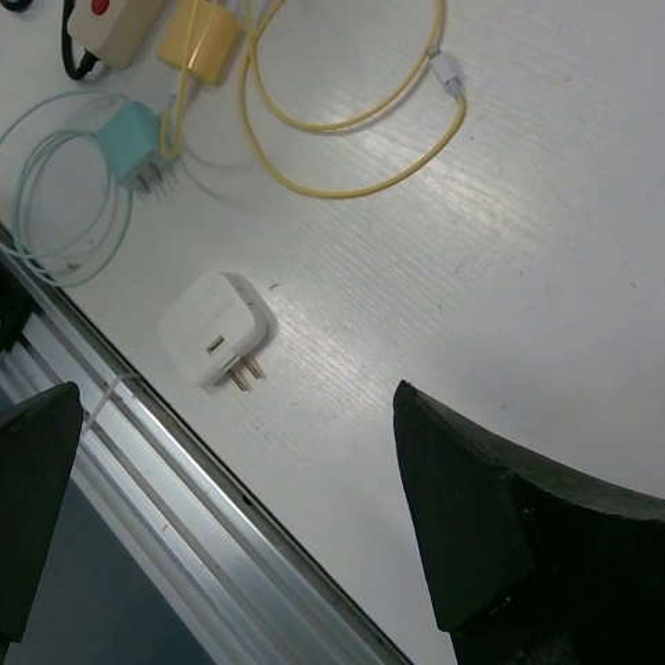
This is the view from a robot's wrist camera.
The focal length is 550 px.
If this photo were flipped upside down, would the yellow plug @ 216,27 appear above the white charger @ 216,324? No.
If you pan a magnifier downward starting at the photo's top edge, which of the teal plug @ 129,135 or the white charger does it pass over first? The teal plug.
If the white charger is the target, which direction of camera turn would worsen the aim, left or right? Right.
